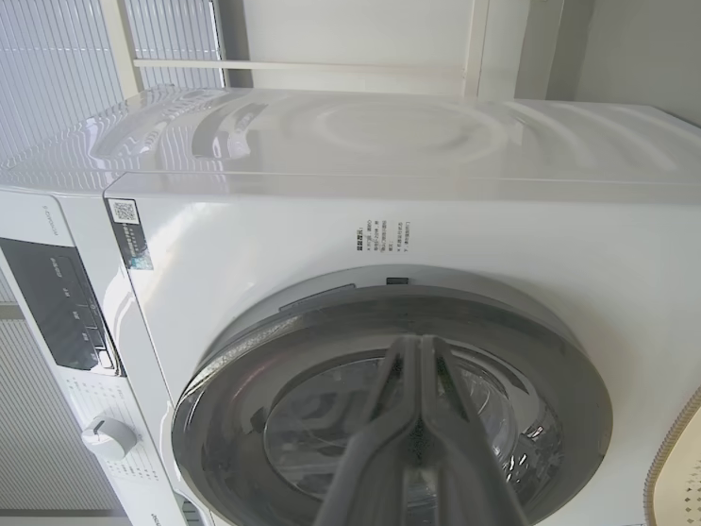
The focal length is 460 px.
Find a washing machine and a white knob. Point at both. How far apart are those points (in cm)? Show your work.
Washing machine: at (242, 230), depth ≈ 40.0 cm
White knob: at (108, 436), depth ≈ 52.1 cm
Offset in the image plane ≈ 29.1 cm
Depth offset = 52.1 − 40.0 = 12.1 cm
Total distance = √(offset in the image plane² + depth offset²) = √(29.1² + 12.1²) = 31.5 cm
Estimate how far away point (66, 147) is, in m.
0.448
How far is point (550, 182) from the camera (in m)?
0.448
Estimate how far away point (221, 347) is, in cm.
45.5
